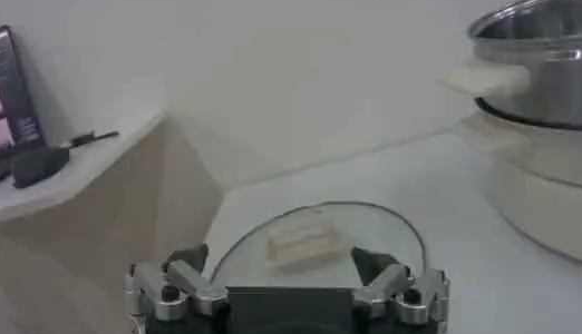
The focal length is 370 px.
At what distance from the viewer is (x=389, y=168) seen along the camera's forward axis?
2.156ft

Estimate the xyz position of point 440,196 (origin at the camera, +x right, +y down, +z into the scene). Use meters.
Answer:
(0.213, 0.042, 0.541)

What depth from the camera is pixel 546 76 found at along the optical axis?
1.001 ft

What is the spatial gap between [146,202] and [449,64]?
2.237 ft

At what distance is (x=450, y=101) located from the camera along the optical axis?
27.28 inches

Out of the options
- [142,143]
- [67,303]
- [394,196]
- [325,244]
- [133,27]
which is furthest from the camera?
[67,303]

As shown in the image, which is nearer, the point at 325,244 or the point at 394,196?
the point at 325,244

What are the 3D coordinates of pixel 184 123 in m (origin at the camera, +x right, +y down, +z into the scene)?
(-0.219, -0.090, 0.744)

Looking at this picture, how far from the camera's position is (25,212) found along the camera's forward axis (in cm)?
42.7

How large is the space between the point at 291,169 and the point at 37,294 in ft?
2.602

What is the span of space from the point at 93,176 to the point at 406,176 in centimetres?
47.3

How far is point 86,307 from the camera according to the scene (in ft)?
3.145

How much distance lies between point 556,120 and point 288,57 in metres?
0.459

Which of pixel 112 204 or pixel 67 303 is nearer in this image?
pixel 112 204

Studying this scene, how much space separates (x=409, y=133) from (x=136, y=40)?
21.76 inches

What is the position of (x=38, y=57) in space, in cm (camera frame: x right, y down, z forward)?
(-51.3, -22.3, 70.9)

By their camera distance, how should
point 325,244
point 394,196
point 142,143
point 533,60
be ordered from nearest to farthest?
point 533,60
point 325,244
point 394,196
point 142,143

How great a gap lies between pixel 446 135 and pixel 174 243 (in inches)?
25.04

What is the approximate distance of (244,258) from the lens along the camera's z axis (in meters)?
0.540

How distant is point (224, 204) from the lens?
746 mm

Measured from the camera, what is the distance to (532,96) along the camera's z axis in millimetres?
321

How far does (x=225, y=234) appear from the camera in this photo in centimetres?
63.3
